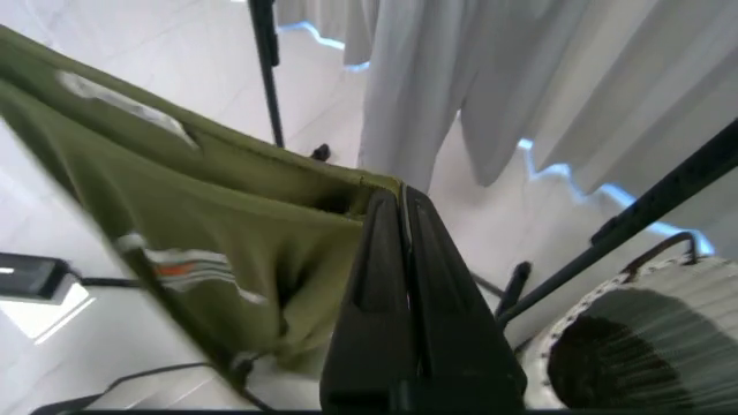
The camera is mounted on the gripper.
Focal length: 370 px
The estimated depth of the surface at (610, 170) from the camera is 112 cm.
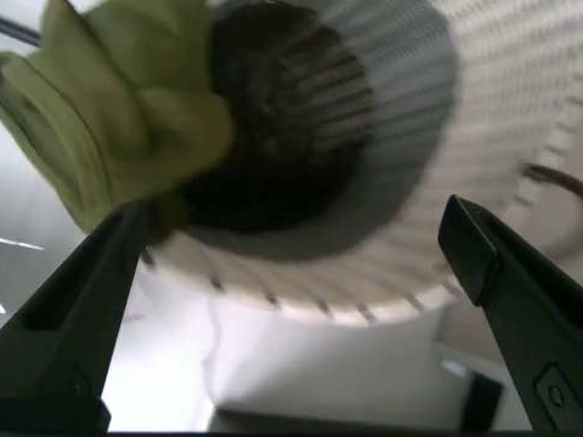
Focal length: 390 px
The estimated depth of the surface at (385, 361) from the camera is 97 cm.
